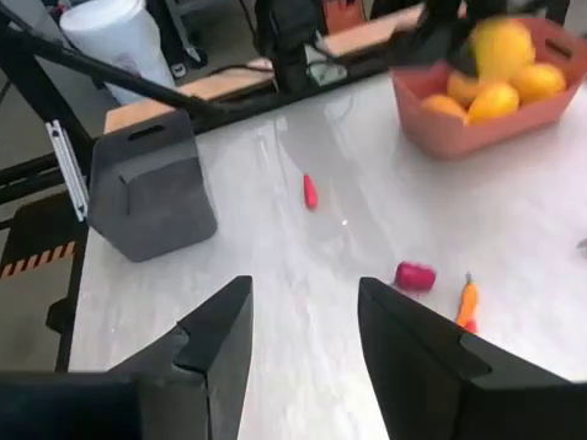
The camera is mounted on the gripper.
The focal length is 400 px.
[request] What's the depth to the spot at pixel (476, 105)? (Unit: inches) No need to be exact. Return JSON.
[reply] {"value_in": 20}
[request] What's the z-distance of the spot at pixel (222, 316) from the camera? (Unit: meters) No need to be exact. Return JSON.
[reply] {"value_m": 0.08}
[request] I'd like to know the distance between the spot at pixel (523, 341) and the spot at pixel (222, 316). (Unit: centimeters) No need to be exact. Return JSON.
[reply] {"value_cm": 36}
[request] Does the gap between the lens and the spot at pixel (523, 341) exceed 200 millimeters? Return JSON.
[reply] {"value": true}
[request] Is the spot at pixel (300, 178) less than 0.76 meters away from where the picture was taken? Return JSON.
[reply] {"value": true}
